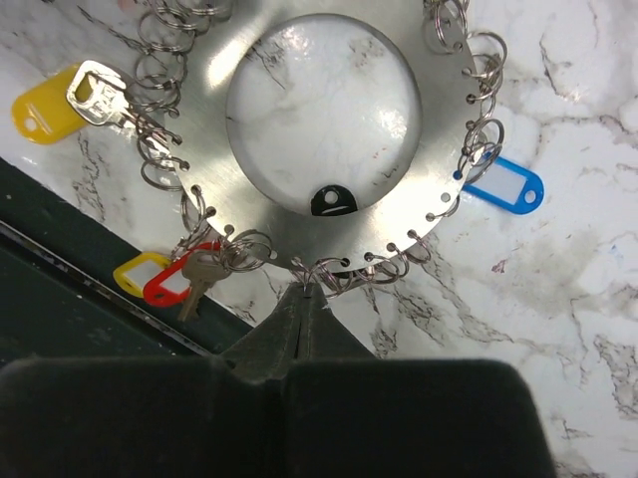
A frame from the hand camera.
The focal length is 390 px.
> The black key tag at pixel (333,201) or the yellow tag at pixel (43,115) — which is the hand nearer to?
the black key tag
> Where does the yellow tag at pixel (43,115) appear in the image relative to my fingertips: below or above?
above
